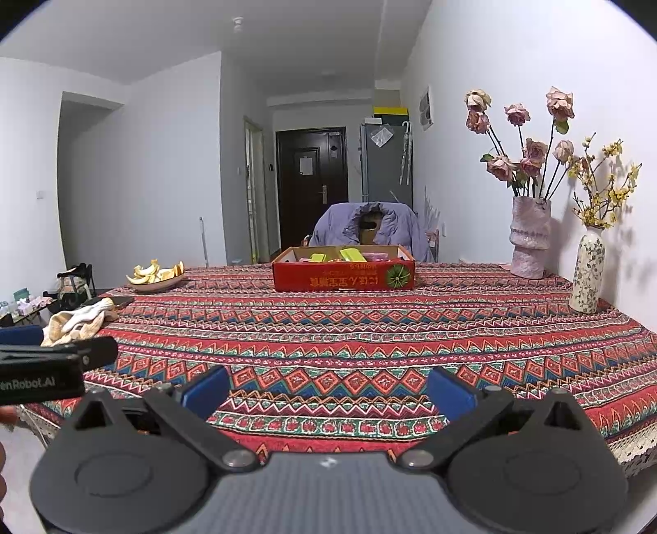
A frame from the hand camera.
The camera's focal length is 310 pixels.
Query: Let me know whether the point at [369, 113] is farther from the camera than 800 centimetres.
Result: No.
Query: Now find how far the point at [325, 333] is from the point at [281, 145].
Result: ~499 centimetres.
Query: please estimate depth for the point at [344, 151]
Result: ~465 centimetres.
Query: Please tell me the depth of the point at [387, 170] as seen from the camera.
Result: ~311 centimetres.
Query: Straight-line distance, the point at [344, 151] to the point at [217, 169]?
Result: ~259 centimetres.
Query: How far from the camera would you say the point at [325, 333] is?
Result: ~50 centimetres.
Query: Depth-wise, which is further back, the point at [281, 145] or the point at [217, 169]?
Result: The point at [281, 145].
Query: What's the depth of the point at [271, 199] in this frame?
Result: ~475 centimetres.
